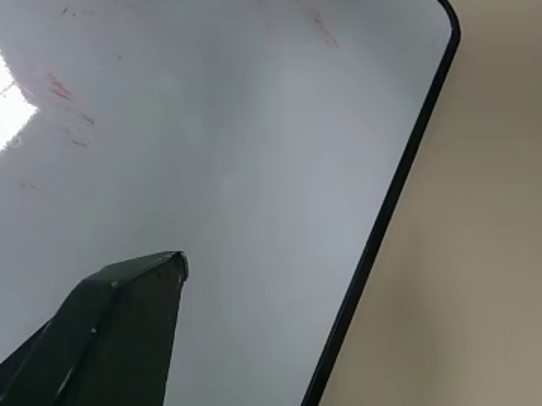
**what depth is the spot at pixel x=71, y=95 at
[cm] Say it as you would aloud.**
sixteen centimetres

**Tell me how far it is between the spot at pixel x=42, y=193 and the spot at pixel x=85, y=107. [cm] Say it as you would aloud.**
three centimetres

**what depth is the spot at pixel x=115, y=107 at
[cm] Say it as you would aloud.**
seventeen centimetres

**Find the distance between the spot at pixel x=85, y=107 and the camera. [cm] Say it as you would aloud.**
sixteen centimetres

